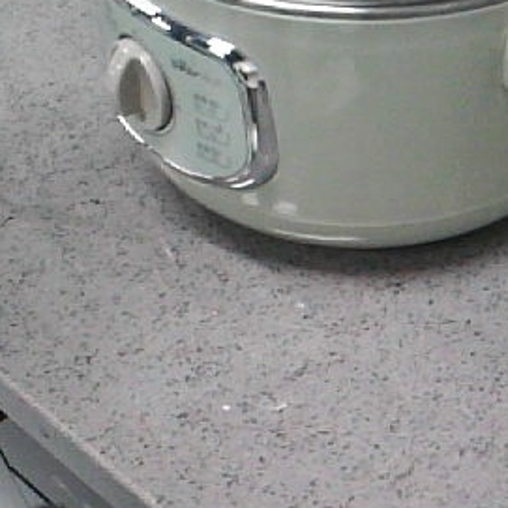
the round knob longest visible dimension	4.0 centimeters
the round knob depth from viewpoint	37.7 centimeters
